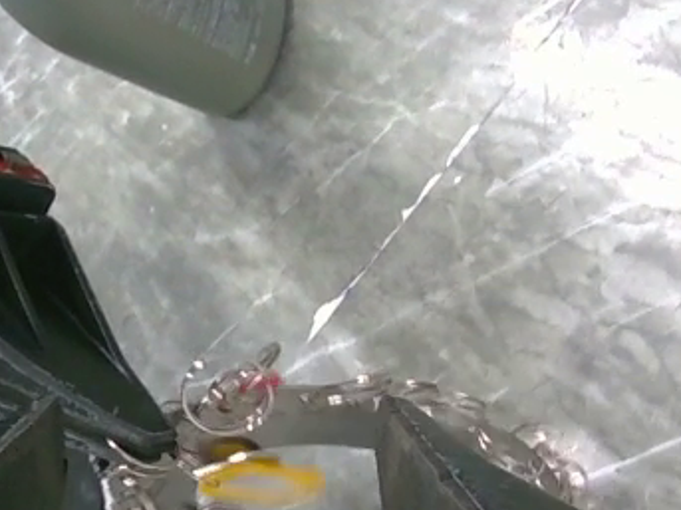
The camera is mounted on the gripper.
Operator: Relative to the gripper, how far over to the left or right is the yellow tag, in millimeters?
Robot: Right 9 mm.
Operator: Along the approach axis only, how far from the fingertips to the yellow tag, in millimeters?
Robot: 23 mm.
